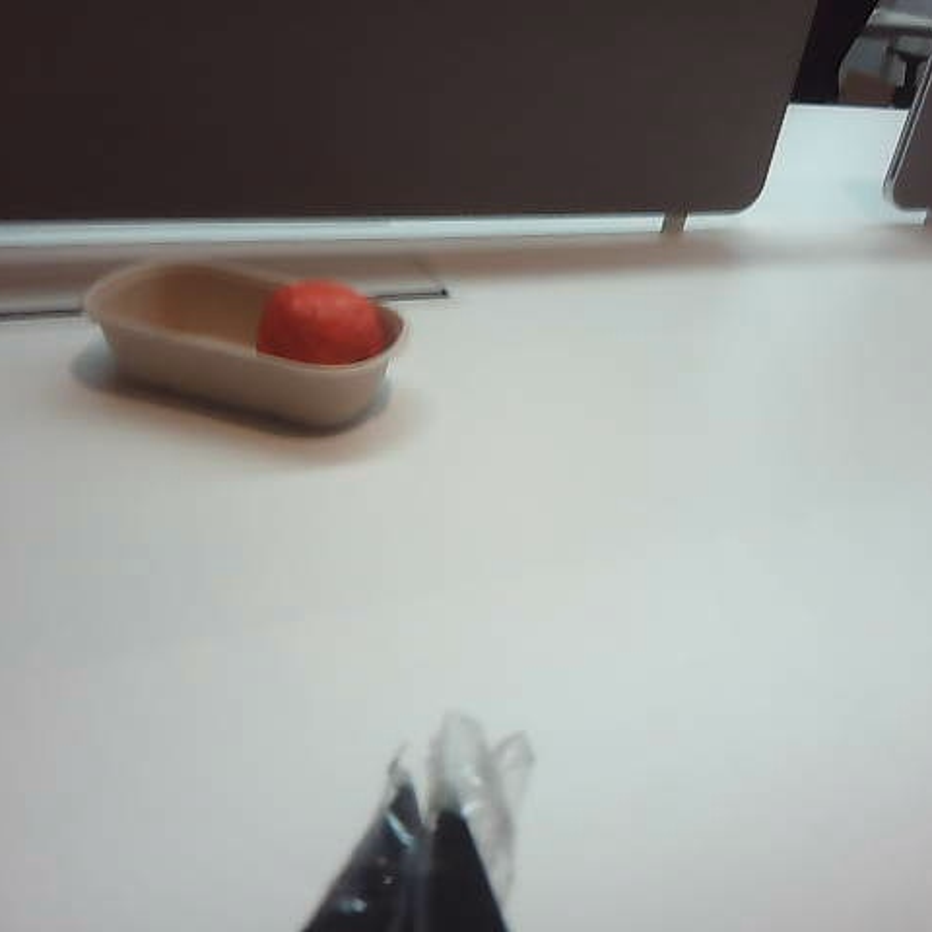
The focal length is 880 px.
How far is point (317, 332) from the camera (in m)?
0.494
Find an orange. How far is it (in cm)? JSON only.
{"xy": [321, 323], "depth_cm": 49.6}
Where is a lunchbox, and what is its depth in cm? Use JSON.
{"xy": [162, 334], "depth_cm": 49.1}
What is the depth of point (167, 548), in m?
0.409
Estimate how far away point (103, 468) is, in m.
0.456
